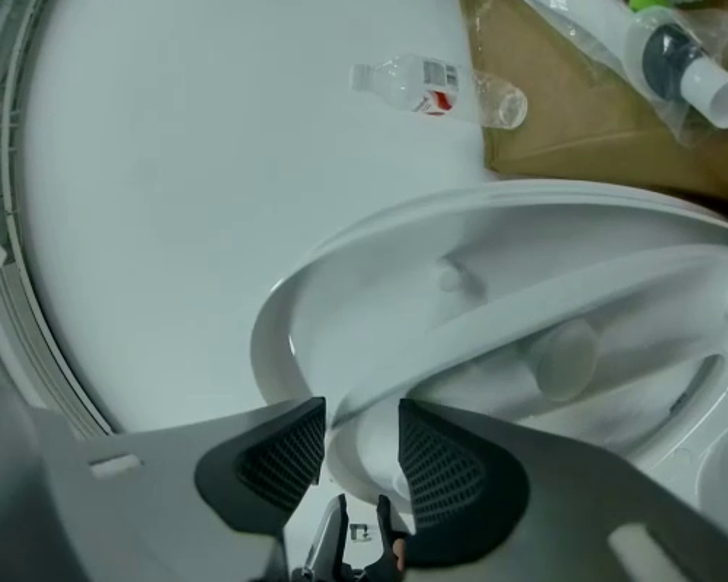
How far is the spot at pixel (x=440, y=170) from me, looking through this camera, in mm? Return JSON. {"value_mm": 321}
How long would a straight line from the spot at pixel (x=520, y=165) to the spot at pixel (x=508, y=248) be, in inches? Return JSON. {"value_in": 9.2}
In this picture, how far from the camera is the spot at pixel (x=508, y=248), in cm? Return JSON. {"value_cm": 11.7}
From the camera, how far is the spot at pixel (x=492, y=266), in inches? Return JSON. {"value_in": 4.9}
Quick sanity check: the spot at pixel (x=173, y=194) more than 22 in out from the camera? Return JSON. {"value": false}
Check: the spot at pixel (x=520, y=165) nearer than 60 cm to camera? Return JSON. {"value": true}
